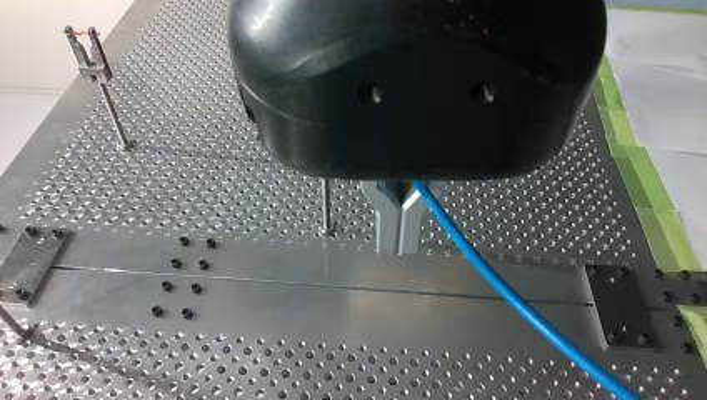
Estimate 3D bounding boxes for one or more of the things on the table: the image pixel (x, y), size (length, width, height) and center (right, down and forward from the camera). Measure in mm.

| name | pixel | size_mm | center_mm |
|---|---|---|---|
| metal post | [327, 229] | [29, 13, 53] | [-30, 11, 578] |

